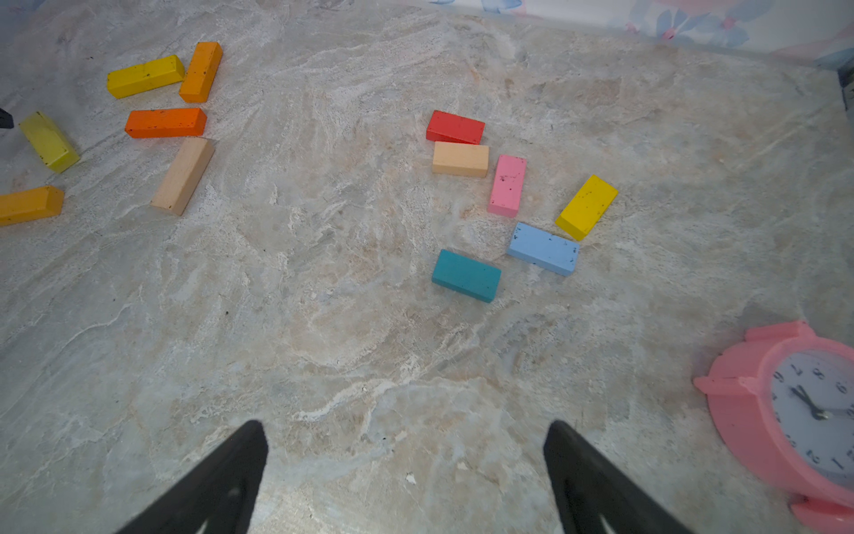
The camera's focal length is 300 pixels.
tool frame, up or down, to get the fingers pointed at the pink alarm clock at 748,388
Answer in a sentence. The gripper should go down.
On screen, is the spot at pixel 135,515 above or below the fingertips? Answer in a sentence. In the picture, the spot at pixel 135,515 is below the fingertips.
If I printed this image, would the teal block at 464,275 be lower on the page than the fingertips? No.
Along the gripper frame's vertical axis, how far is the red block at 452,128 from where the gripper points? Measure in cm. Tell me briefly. About 6.7 cm up.
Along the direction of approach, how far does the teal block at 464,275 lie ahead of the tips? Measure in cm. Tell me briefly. Around 18.8 cm to go.
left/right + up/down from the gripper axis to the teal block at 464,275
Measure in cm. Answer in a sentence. Go 5.0 cm right and 4.5 cm down.
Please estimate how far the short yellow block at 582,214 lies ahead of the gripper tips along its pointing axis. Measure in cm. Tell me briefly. 22.7 cm more.
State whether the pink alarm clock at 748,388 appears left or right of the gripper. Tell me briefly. Confirmed: right.
